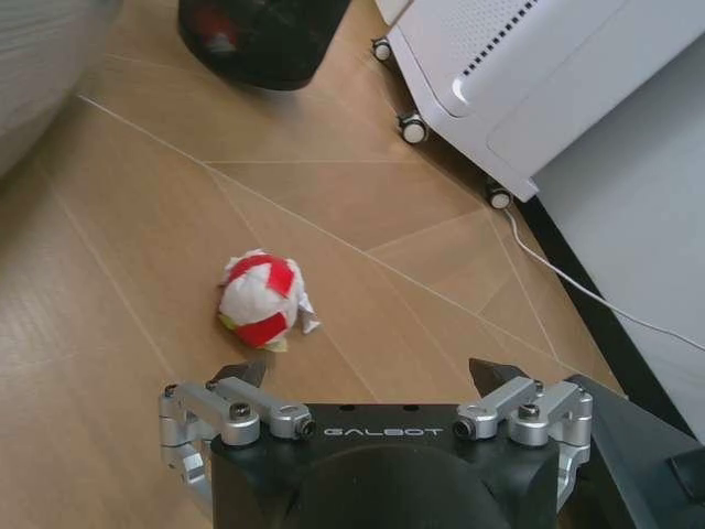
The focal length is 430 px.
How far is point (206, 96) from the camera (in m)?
0.488
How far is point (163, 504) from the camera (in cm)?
21.3
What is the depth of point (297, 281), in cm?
32.3
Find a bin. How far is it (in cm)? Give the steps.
Position in the image: (266, 38)
Endpoints: (185, 45), (328, 45)
Size in the image = 328 - 185 = 143 px
True size: about 17.8 cm
Depth = focal length * true size / size in the image = 430 * 17.8 / 143 = 53.5 cm
